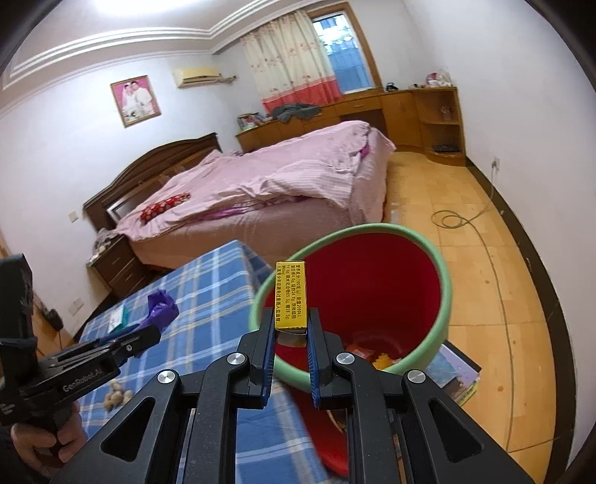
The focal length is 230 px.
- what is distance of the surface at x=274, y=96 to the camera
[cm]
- approx. 297 cm
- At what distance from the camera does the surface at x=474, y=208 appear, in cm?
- approx. 117 cm
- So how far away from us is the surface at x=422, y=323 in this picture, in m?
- approx. 0.30 m
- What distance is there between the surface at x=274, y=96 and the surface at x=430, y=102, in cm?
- approx. 233 cm
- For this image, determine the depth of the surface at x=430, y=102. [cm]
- approx. 167 cm
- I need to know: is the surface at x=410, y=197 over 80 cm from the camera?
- yes
